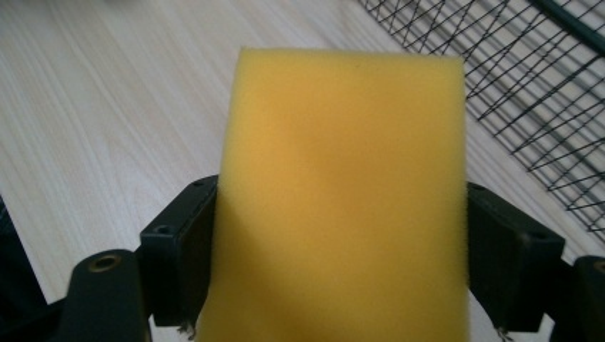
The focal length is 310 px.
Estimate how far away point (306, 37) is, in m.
0.210
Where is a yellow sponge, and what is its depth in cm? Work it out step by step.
Location: (343, 198)
Edges: (217, 195), (465, 195)
Size in pixels = 465 - 217 = 248 px
Actual size ≈ 6.8 cm
Distance from the camera = focal length · actual size / size in pixels = 310 · 6.8 / 248 = 8.5 cm
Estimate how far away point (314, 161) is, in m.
0.084
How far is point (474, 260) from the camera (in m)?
0.080
